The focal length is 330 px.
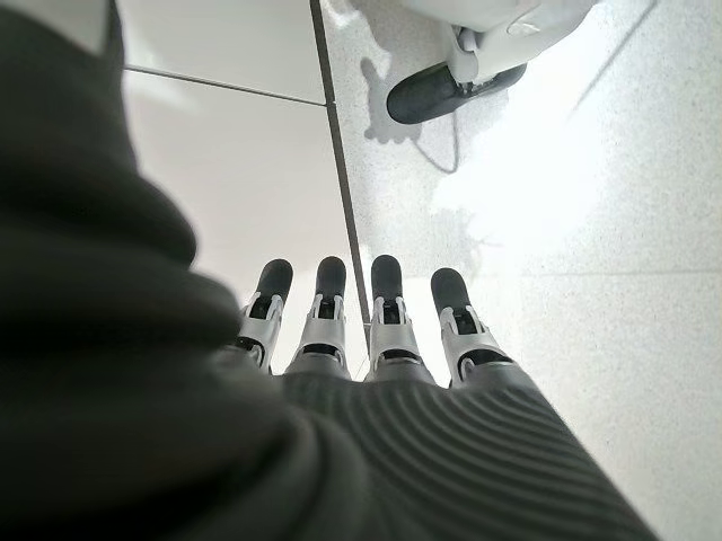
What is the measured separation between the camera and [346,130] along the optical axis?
1.723 ft

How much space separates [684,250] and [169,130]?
60.3 centimetres

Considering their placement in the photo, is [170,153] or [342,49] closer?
[170,153]

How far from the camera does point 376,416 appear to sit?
63mm

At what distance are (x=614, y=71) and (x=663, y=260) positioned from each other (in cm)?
25.0

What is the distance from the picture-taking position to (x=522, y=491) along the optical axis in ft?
0.170

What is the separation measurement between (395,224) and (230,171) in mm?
320

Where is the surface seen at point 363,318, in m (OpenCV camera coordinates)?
(0.058, 0.081, 0.598)

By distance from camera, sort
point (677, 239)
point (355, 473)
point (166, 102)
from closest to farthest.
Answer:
point (355, 473) < point (166, 102) < point (677, 239)

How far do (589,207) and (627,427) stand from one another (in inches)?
14.10

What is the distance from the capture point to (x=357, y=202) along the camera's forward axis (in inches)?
21.95

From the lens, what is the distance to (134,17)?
21.5cm

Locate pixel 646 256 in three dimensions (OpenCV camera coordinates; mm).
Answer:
(420, -22, 442)

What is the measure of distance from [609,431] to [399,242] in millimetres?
450

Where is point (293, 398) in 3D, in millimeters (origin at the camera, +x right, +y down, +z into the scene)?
(-7, 25, 67)

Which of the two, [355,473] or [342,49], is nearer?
[355,473]

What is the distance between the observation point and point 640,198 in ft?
1.398

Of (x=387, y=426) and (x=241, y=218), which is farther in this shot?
(x=241, y=218)

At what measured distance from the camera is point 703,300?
43.1cm

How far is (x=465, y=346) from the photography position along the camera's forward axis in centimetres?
9.6

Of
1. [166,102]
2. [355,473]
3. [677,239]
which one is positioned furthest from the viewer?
[677,239]

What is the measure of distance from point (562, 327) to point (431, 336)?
7.67 inches

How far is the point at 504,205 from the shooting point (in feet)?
1.599
